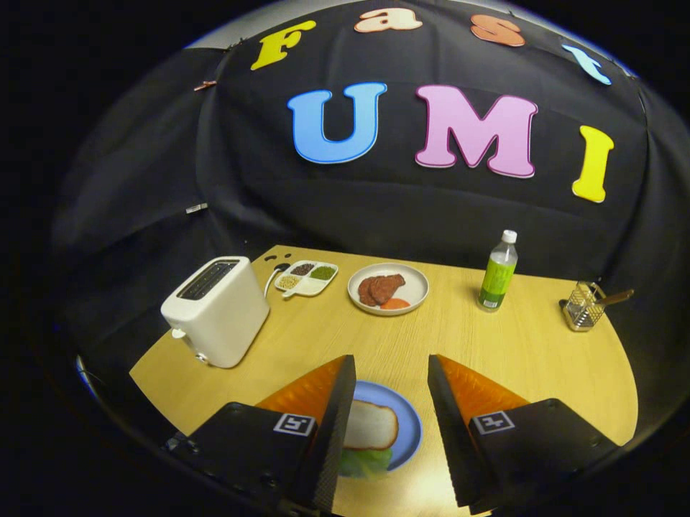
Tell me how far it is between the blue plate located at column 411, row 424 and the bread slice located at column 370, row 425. 63 mm.
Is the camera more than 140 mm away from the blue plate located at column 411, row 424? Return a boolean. True
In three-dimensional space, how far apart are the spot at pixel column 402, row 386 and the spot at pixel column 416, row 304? 215 mm.
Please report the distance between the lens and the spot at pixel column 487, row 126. 456 mm.
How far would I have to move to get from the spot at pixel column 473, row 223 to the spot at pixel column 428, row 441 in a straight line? 650 mm.
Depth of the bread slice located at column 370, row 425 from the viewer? 248 mm.
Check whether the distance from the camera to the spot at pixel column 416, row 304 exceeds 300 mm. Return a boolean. True
